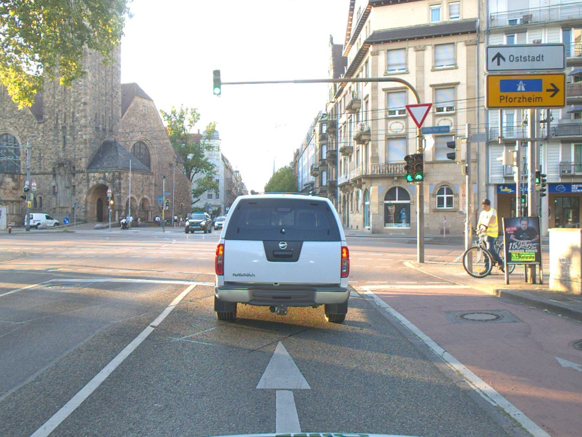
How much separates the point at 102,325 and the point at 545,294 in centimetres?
688

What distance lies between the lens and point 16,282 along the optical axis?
1371cm

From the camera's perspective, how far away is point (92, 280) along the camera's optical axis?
13280 mm

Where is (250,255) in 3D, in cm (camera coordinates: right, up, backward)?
(-50, -44, -730)

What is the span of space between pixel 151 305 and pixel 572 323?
246 inches

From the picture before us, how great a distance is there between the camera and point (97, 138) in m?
76.2

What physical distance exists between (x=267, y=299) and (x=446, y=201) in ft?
155

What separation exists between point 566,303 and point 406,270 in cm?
731

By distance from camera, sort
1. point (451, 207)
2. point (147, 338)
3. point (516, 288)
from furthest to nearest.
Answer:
point (451, 207) > point (516, 288) > point (147, 338)

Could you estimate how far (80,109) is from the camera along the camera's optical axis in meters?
74.7

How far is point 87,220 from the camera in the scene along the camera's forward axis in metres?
74.5

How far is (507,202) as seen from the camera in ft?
162

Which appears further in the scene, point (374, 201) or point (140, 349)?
point (374, 201)

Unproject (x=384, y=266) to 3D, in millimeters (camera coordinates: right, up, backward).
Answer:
(2728, -1322, -17155)

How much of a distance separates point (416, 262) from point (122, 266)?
864 centimetres

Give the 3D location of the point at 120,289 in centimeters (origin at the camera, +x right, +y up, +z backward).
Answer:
(-334, -133, -1152)

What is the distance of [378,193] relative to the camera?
49.4m

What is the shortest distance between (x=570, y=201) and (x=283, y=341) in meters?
55.3

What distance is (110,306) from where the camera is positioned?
9455 millimetres

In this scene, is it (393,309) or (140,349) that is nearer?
(140,349)

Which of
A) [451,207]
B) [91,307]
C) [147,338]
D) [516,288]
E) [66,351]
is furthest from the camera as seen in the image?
[451,207]

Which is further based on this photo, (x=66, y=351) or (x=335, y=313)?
(x=335, y=313)

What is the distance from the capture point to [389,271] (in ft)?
50.7
